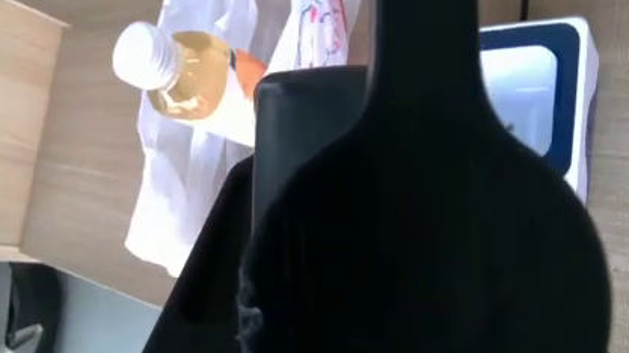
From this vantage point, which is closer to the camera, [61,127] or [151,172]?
[151,172]

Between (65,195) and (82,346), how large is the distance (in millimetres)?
1268

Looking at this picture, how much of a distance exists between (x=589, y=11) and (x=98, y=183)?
1.790ft

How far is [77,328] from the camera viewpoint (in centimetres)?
170.2

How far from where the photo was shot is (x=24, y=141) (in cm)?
67.3

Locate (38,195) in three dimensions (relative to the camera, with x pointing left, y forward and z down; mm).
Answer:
(391, 684, 27)

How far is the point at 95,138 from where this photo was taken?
25.14 inches

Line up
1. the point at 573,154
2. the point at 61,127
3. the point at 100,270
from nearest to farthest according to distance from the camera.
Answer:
the point at 573,154
the point at 100,270
the point at 61,127

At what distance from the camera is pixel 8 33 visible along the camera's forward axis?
2.101 ft

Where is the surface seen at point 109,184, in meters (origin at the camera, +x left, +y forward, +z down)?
(0.254, 0.602, 0.010)

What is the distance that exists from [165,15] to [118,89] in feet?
0.59

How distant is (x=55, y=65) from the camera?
2.316ft

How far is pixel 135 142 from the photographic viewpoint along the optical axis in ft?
1.94

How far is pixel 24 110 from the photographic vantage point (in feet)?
2.19

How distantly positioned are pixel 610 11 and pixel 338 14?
0.19 meters

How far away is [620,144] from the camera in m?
0.33

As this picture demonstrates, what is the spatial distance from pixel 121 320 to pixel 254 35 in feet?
4.61

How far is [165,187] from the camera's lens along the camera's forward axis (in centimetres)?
47.8

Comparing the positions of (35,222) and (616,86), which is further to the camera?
(35,222)

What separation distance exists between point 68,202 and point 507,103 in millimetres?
560

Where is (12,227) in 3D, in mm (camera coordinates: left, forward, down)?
(422, 672, 71)

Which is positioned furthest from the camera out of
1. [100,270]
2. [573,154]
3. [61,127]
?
[61,127]
